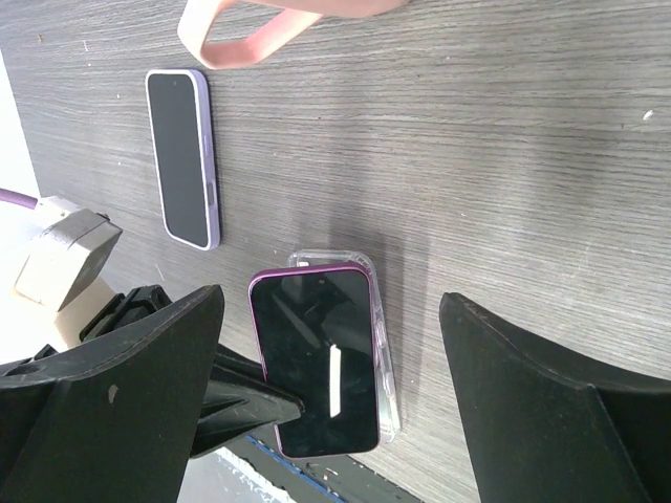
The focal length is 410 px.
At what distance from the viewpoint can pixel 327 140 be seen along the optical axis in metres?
0.267

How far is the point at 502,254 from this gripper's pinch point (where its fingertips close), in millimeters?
118

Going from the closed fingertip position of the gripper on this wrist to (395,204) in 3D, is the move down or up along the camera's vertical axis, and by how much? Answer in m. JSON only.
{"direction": "up", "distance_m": 0.046}

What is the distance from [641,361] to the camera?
7.69 inches

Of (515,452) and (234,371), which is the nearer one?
(515,452)

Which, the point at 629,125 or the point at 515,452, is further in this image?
the point at 629,125

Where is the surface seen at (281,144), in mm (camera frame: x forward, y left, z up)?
(292, 39, 76)

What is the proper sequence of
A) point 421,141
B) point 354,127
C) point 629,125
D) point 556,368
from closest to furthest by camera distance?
point 556,368 < point 629,125 < point 421,141 < point 354,127

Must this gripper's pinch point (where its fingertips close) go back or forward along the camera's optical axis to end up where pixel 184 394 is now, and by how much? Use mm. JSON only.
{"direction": "back", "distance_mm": 36}

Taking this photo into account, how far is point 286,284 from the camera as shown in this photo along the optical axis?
233 mm

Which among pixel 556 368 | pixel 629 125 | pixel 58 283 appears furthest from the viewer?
pixel 58 283

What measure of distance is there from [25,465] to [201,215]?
309 millimetres

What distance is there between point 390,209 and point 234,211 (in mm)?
152

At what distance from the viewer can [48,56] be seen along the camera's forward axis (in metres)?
0.466

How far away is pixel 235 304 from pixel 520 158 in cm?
28.1

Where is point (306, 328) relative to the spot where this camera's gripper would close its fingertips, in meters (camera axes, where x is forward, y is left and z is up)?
(0.094, 0.015, -0.028)

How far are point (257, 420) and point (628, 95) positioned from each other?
258mm

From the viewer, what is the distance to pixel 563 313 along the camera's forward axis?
21.1 cm

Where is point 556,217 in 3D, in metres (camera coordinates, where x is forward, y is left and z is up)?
(0.199, -0.107, 0.016)

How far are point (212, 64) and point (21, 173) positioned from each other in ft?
2.074

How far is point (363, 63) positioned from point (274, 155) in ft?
0.317

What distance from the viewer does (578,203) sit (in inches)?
7.54

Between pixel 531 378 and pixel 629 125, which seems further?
pixel 629 125

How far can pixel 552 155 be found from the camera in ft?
0.630

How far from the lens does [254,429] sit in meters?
0.256

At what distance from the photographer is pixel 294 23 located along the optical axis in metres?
0.203

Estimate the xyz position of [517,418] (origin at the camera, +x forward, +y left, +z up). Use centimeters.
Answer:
(8.6, -3.8, -3.5)
